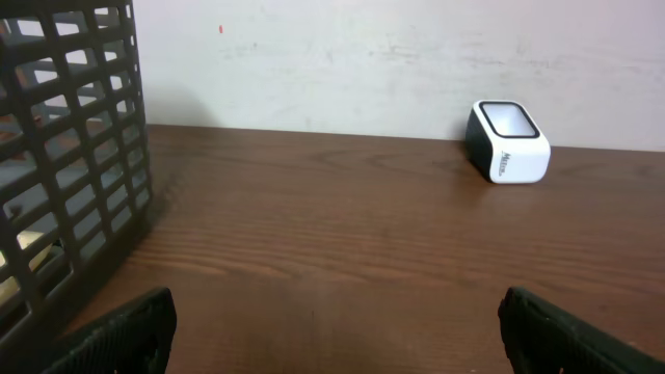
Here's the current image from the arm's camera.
Q: Would you say the scanner located at (x=508, y=155) is left or right of the gripper?
A: Right.
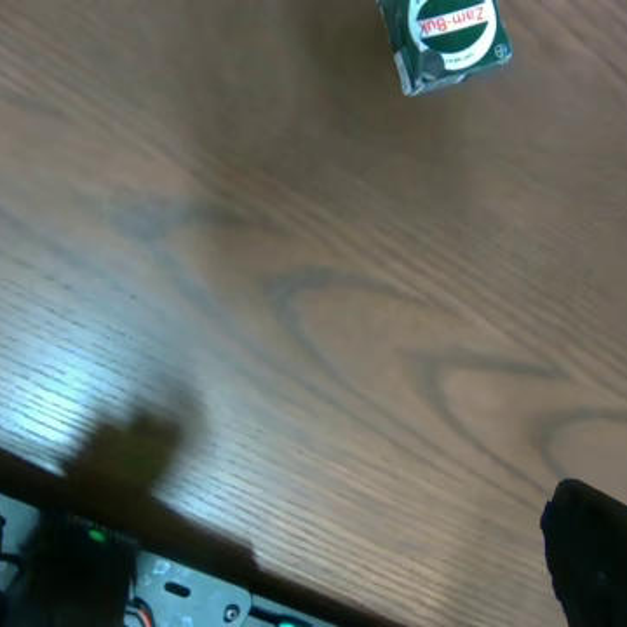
Q: Would you say the round green label located at (x=446, y=40) is left or right of the gripper?
A: Right.
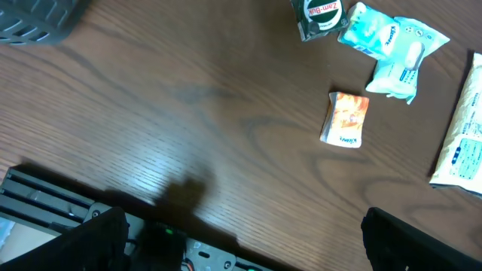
Q: Would you say the black frame rail located at (x=45, y=203) is left or right of the gripper?
A: Left.
